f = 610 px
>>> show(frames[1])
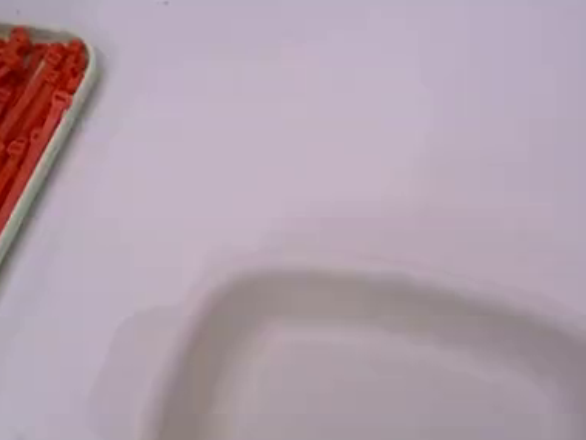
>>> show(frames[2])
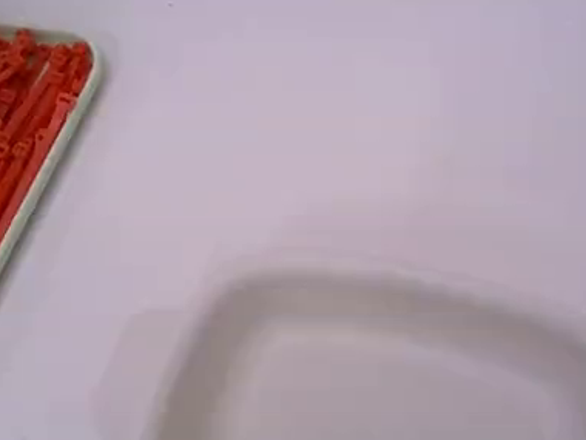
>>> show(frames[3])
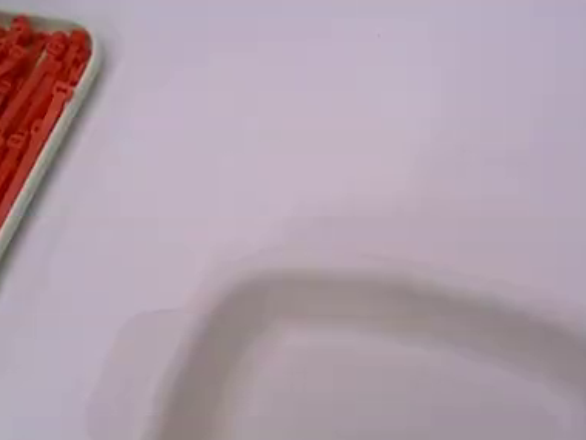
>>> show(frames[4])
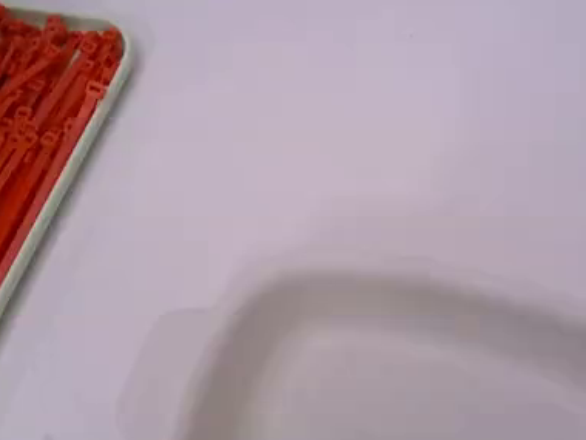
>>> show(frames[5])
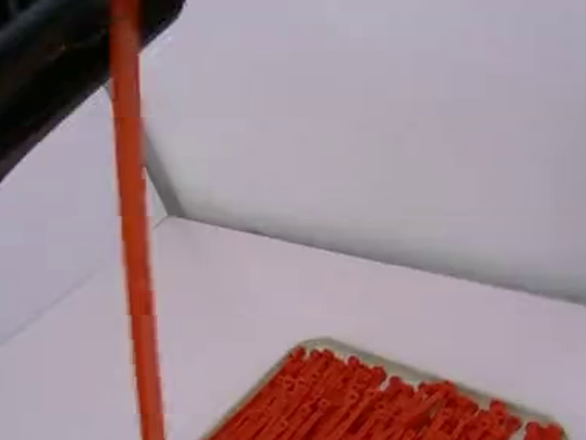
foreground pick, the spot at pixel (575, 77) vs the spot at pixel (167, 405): The spot at pixel (575, 77).
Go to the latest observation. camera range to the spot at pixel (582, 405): 0.43 m.
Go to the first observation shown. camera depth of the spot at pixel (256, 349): 0.28 m.
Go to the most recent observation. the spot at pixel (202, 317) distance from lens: 0.68 m.
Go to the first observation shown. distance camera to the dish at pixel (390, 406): 0.26 m.
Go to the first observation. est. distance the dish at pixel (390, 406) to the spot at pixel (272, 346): 0.06 m.
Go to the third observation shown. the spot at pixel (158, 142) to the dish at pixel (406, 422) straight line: 0.20 m.
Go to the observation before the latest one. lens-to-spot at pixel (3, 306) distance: 0.30 m.
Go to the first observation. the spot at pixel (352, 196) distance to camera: 0.32 m.
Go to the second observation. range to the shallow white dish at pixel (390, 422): 0.26 m.
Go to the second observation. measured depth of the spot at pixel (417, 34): 0.38 m.
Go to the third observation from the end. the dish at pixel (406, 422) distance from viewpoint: 0.25 m.
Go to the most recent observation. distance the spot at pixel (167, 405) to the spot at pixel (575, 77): 0.44 m.
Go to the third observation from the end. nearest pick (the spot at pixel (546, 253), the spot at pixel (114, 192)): The spot at pixel (546, 253).
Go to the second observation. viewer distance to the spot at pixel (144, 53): 0.40 m.
